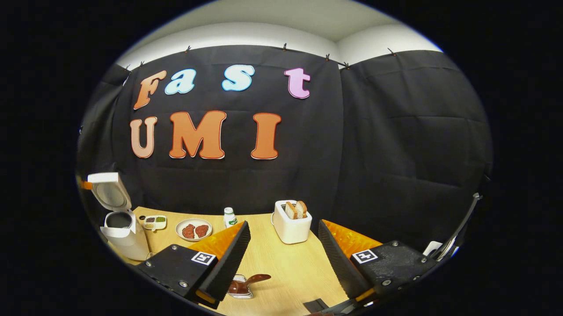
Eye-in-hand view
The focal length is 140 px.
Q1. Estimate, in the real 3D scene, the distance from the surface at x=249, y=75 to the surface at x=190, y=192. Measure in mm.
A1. 910 millimetres

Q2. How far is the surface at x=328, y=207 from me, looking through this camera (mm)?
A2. 1009 millimetres

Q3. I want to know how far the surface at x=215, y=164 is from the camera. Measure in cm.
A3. 74.3 centimetres

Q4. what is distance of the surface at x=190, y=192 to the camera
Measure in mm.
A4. 722 millimetres

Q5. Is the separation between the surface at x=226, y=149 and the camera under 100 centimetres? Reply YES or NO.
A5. YES

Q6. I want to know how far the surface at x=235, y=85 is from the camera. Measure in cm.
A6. 68.4 centimetres

